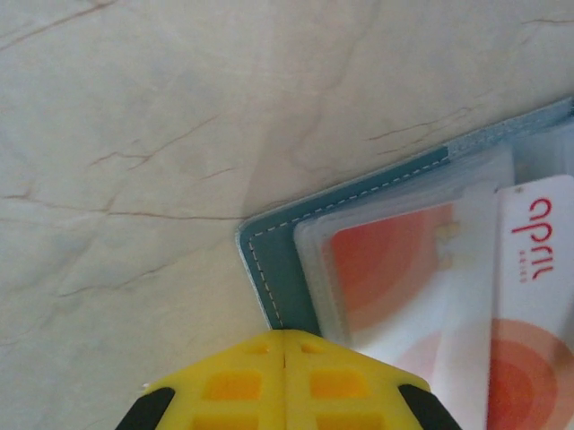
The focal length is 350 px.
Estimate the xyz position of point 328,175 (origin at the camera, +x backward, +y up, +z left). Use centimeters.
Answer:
(-8.7, 1.0, -1.2)

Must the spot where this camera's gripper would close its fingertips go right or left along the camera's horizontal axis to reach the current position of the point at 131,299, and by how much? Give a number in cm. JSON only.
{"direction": "left", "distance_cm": 3.5}

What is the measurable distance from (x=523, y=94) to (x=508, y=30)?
0.018 m

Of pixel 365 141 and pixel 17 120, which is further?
pixel 365 141

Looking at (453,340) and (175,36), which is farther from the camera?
(453,340)

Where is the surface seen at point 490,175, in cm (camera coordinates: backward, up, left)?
(-8.9, 1.0, -5.3)

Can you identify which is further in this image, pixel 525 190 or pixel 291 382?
pixel 525 190

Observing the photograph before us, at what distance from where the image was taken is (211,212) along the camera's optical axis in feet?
0.266

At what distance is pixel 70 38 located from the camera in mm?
66

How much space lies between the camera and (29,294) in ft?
0.242

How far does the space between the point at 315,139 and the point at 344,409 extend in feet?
0.187

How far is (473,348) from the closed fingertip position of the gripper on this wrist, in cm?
5.1

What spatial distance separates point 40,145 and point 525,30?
0.121 meters

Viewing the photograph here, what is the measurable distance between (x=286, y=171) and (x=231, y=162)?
1.3 centimetres

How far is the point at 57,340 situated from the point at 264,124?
0.067 m

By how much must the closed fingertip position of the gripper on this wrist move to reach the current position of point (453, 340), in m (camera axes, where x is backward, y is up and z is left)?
(-0.001, 0.002, -0.045)

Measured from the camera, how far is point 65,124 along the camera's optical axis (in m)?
0.069

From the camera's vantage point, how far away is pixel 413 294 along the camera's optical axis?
8.7 centimetres

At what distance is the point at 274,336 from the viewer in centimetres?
8.4

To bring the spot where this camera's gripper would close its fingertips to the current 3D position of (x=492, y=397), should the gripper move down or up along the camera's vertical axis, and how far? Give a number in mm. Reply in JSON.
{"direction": "down", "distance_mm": 17}

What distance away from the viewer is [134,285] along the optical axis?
0.080 meters

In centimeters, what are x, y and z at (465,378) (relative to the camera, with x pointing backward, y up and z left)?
(-9.7, -4.5, -5.1)

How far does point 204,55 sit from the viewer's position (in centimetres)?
7.3

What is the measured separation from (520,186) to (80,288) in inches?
4.24

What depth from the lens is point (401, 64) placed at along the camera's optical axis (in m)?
0.086
